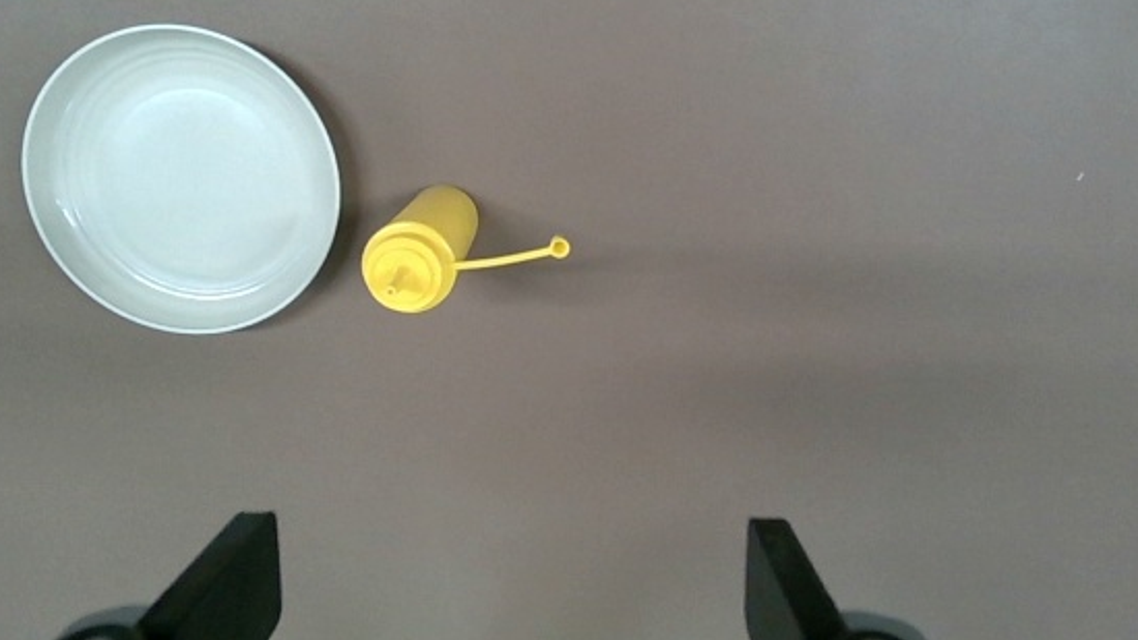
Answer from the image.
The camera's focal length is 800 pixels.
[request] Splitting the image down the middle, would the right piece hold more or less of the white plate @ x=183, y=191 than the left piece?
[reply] less
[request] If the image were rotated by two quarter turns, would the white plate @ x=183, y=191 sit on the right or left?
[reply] right
